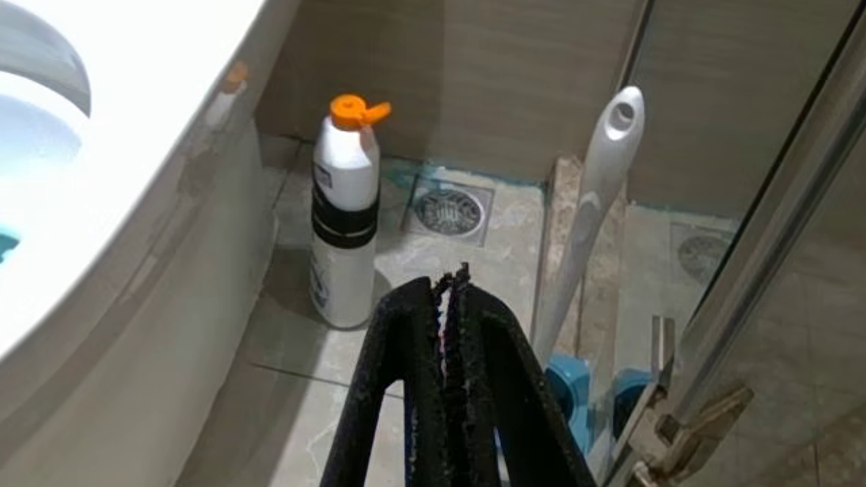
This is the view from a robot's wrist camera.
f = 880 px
open gripper how much for the white bottle at <345, 152> (centimetres)?
I'd put it at 6.3 cm.

